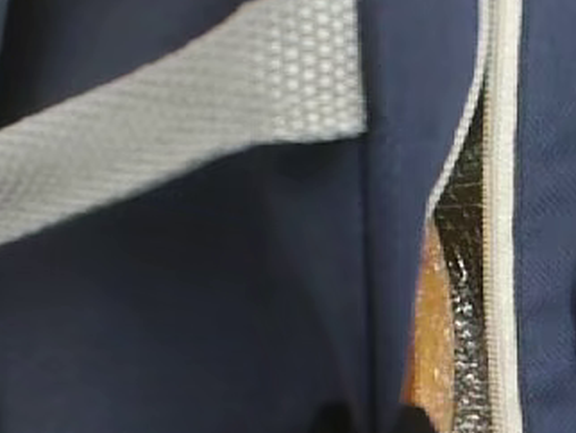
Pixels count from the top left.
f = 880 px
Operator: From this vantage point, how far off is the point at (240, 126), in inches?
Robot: 4 inches
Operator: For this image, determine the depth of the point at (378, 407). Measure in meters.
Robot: 0.11 meters
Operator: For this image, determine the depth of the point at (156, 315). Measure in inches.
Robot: 5 inches
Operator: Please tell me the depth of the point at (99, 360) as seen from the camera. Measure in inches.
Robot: 6 inches
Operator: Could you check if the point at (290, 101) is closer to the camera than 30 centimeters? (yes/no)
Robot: Yes
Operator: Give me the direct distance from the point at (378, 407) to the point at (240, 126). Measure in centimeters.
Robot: 4 centimeters
